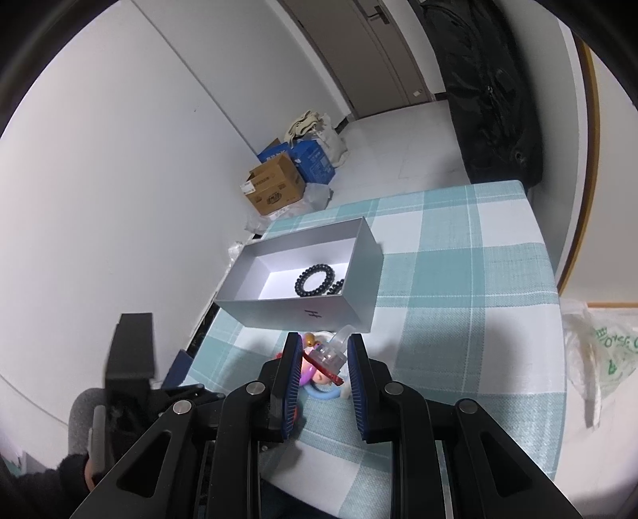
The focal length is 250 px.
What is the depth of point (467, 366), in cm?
16.0
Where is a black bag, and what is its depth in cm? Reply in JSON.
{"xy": [493, 110], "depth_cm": 25.2}
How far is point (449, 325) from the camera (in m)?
0.19
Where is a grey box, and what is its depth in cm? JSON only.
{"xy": [255, 292], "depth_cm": 34.6}
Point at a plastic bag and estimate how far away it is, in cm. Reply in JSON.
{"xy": [315, 199], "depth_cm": 123.0}
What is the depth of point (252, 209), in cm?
132.4
